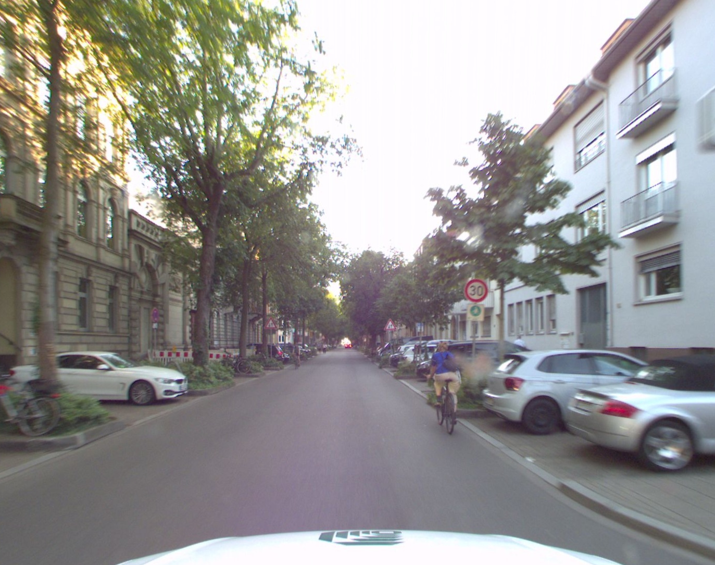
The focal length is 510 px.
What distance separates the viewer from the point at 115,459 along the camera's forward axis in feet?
22.2

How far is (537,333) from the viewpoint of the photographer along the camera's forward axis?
24.2 meters

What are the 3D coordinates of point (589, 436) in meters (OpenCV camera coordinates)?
(3.02, 1.99, 6.42)

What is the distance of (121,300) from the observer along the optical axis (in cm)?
2396

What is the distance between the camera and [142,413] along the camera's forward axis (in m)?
11.3

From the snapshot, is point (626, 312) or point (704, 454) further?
point (626, 312)

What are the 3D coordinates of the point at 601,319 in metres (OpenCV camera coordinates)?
(9.73, 1.54, 20.18)

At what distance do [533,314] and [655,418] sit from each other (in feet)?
62.5

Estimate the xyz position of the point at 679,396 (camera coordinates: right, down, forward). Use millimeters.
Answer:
(3901, 1374, 6015)

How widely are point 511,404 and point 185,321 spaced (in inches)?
1105

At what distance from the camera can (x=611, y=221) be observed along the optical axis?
1770 centimetres

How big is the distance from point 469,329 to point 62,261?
26.9 m

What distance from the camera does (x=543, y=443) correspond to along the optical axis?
302 inches

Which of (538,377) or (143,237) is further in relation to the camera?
(143,237)

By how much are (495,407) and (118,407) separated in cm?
919

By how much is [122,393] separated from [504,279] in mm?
9582

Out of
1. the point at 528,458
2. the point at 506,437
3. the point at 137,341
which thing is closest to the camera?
the point at 528,458

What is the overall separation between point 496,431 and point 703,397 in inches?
135

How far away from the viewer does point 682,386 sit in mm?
6187

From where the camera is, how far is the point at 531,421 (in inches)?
331

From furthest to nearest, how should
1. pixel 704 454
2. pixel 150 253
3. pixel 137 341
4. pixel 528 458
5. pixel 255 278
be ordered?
pixel 255 278 → pixel 150 253 → pixel 137 341 → pixel 528 458 → pixel 704 454

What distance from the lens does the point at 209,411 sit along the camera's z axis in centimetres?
1160
